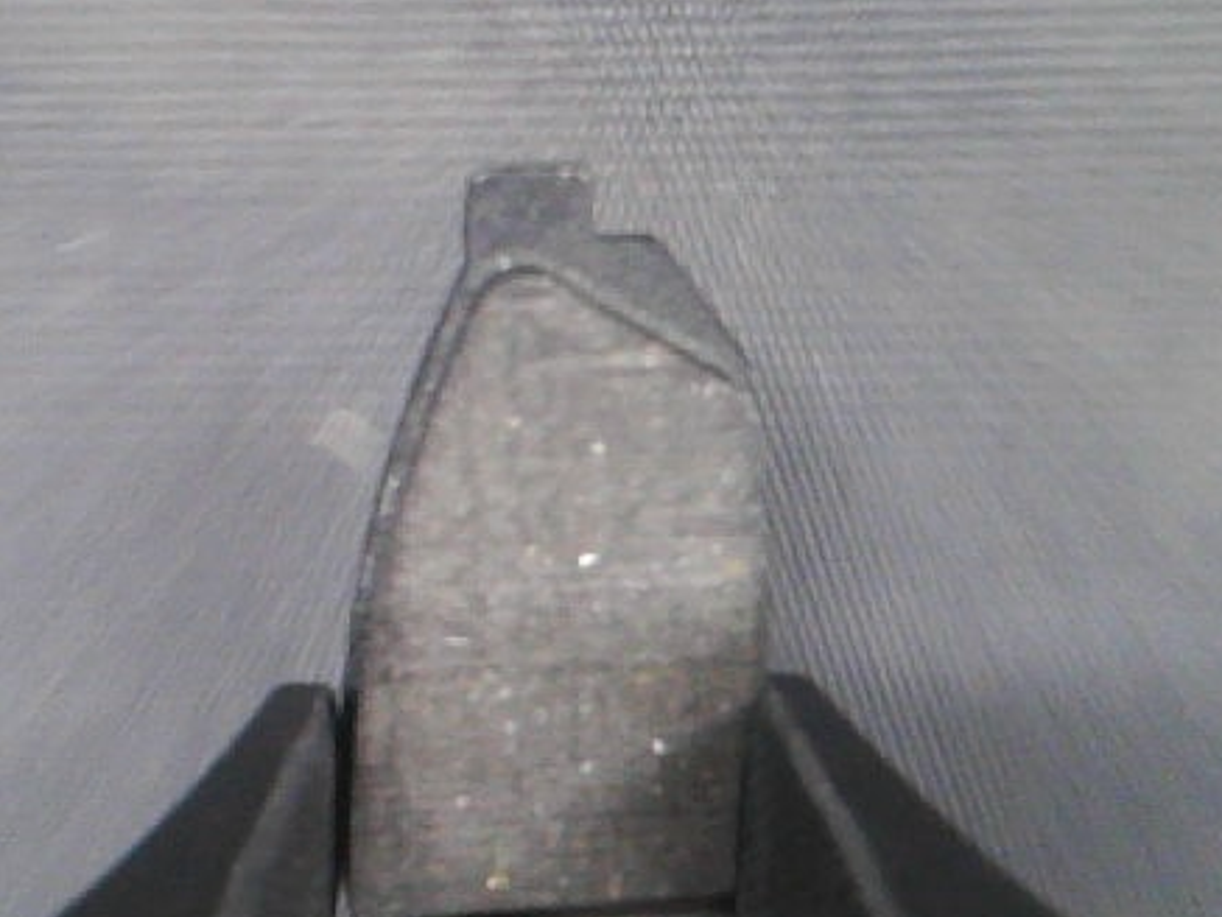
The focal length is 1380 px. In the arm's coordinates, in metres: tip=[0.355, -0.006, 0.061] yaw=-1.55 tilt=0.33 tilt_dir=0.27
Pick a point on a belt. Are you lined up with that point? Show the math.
Belt: at (1083, 239)
Where the gripper would land: (548, 773)
Gap right in the picture ~ 0.060 m
Gap up in the picture ~ 0.051 m
Picture right, in the arm's axes = (cos(yaw), sin(yaw)) = (cos(-1.55), sin(-1.55)) = (0.021, -1.000)
Picture up, in the arm's axes = (-sin(yaw), cos(yaw)) = (1.000, 0.021)
Move = gap right * picture right + gap up * picture up = 0.060 * (0.021, -1.000) + 0.051 * (1.000, 0.021) = (0.052, -0.059) m
Goal = tip + move = (0.355, -0.006) + (0.052, -0.059) = (0.407, -0.065) m
Length of the move = sqrt(0.052**2 + (-0.059)**2) = 0.079 m
Lined up (within 0.02 m)? 0.079 >= 0.02, so no
